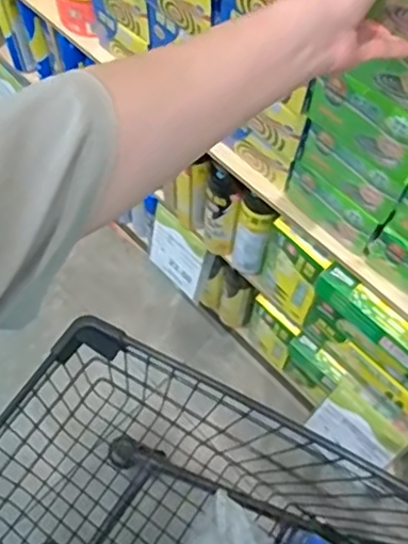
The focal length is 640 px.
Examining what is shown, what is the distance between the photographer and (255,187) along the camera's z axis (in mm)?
983

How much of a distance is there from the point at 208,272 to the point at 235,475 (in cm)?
43.0

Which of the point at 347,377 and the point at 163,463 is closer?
the point at 163,463

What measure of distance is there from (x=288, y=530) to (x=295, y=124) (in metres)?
0.659

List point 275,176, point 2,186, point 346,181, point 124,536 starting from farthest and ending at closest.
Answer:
1. point 124,536
2. point 275,176
3. point 346,181
4. point 2,186

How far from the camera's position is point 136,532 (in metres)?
1.043

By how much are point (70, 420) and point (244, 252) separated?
425mm

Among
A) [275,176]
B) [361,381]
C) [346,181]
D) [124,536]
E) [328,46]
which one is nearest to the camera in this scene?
[328,46]

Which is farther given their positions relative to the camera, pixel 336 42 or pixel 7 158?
pixel 336 42

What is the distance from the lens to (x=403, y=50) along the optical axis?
51.6 cm

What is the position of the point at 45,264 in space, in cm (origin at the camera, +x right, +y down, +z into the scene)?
(-8.5, -0.4, 33.7)

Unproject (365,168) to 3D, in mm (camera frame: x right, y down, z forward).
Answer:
(189, -123, 759)

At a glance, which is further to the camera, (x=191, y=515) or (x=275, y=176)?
(x=191, y=515)

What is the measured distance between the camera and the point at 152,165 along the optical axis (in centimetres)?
37.3

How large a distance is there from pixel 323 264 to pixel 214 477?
0.394m

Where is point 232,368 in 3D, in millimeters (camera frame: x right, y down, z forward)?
(73, 251, 1741)

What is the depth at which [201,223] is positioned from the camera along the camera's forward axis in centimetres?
125.4

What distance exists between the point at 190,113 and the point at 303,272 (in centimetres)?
69.8

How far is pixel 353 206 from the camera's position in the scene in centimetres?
83.9

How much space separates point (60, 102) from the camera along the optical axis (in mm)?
326

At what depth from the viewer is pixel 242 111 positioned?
0.406m

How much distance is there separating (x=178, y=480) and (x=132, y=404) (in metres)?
0.139

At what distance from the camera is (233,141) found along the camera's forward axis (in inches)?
37.02
